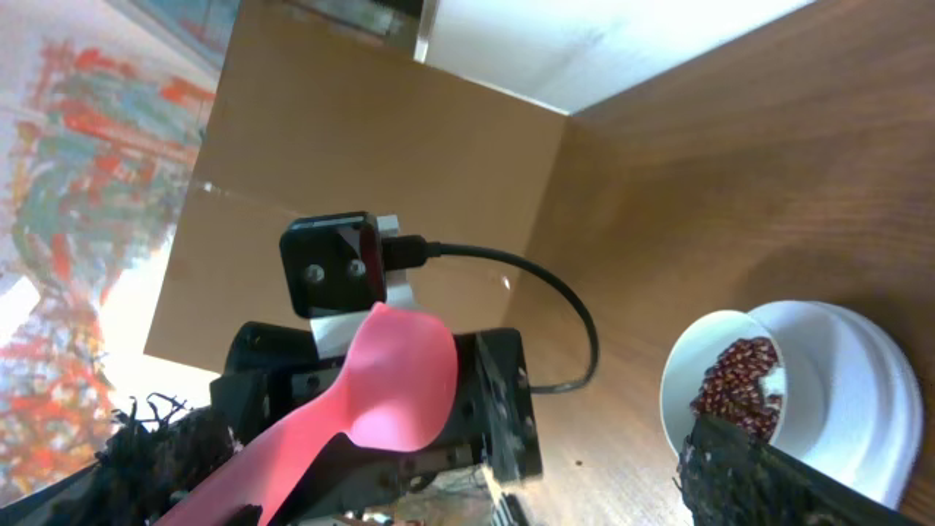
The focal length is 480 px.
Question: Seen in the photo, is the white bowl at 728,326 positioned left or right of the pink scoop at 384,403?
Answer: right

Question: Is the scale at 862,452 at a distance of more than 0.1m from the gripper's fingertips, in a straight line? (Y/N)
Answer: Y

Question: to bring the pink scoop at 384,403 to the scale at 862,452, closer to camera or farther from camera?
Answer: farther

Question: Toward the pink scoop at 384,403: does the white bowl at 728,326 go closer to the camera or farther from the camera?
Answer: closer

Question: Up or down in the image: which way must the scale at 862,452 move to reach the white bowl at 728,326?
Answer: up

